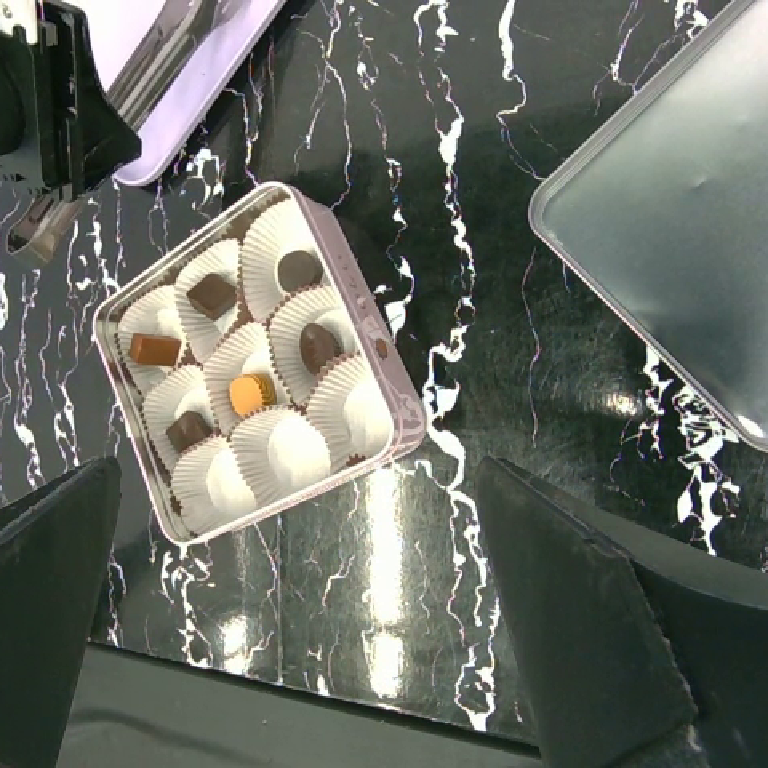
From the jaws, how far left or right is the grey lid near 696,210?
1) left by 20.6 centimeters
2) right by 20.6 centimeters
2
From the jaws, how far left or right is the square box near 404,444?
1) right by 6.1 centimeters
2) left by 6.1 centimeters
1
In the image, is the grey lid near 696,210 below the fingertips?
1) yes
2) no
2
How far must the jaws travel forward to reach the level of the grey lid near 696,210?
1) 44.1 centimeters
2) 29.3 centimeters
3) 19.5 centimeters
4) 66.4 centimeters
3
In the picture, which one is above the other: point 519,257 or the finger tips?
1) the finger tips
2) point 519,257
2
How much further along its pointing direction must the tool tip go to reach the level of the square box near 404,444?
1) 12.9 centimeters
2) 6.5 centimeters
1
